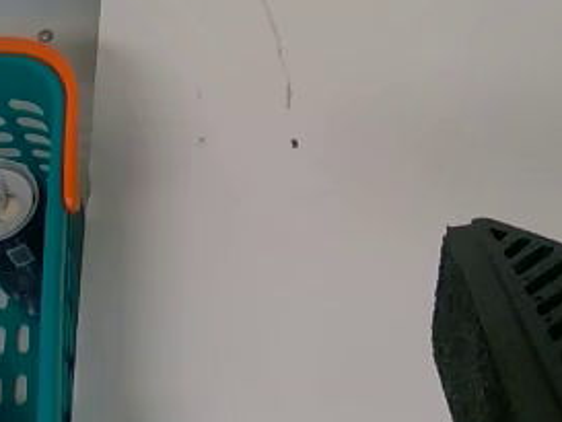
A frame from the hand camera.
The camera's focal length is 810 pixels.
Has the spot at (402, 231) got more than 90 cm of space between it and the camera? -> no
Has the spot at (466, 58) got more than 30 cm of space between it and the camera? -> yes
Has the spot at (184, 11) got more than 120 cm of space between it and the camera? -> no
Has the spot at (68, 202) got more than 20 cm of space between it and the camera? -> yes
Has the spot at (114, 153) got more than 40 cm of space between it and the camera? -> yes
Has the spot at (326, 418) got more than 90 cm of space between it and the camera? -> no
